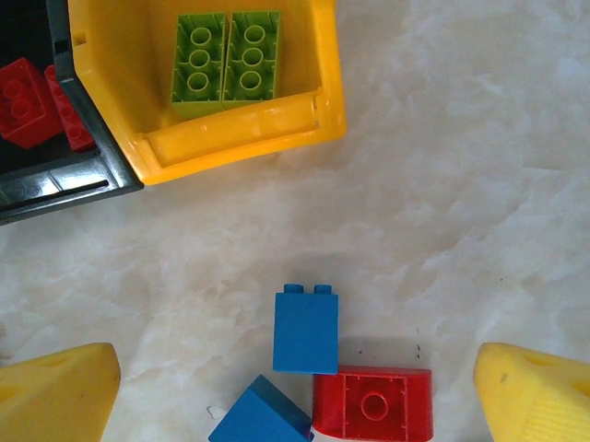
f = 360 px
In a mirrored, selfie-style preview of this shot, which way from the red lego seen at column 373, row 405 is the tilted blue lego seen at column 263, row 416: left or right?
right
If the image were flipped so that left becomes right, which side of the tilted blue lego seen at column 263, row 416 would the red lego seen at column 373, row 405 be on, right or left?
left
